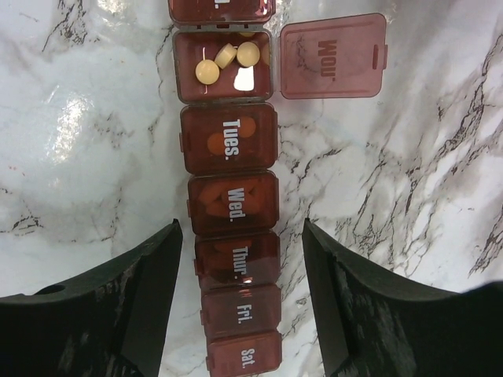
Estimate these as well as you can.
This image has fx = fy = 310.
How far must the arm move sideways so the gripper is aligned with the cap at pixel x=245, y=261 in cm? Format: JSON Count right as positive.
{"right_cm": 0.2}
How far must the arm move sideways so the gripper is aligned with the pill box at pixel x=228, y=137 in cm? Format: JSON Count right as positive.
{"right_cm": -0.4}
What's the approach distance from the fingertips to the pill box at pixel x=228, y=137 in cm? Format: JSON
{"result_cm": 1.7}
